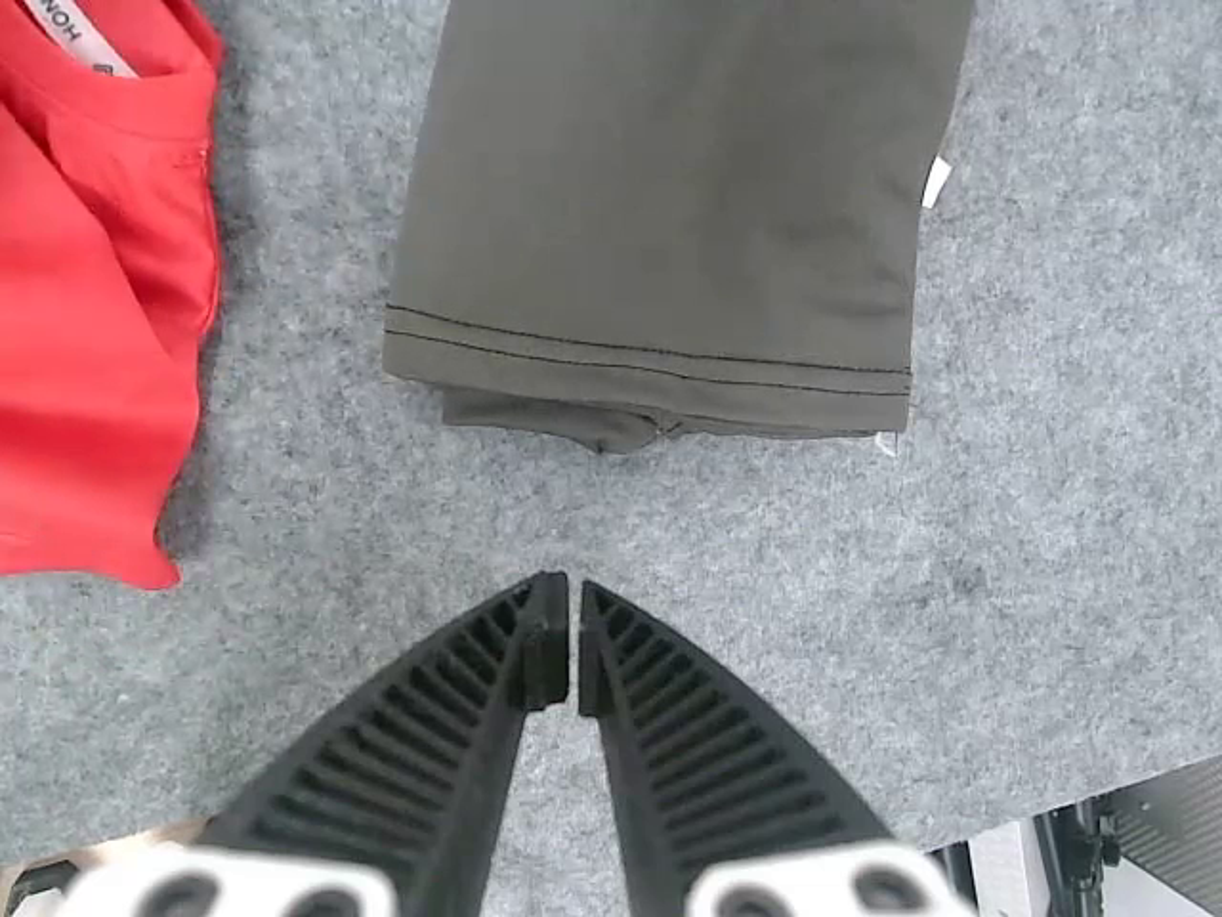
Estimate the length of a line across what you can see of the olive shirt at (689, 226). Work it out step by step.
Real span ≈ 14.8 cm
Edge pixels: (403, 226), (917, 226)
Span in pixels = 917 - 403 = 514 px
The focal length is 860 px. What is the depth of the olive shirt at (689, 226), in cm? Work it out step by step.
Depth = focal length · real span / span in pixels = 860 · 14.8 / 514 = 24.8 cm
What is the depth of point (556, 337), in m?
0.249
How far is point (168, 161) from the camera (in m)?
0.219
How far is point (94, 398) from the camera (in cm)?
24.0
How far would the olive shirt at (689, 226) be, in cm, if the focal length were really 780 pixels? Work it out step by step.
Depth = focal length · real span / span in pixels = 780 · 14.8 / 514 = 22.5 cm
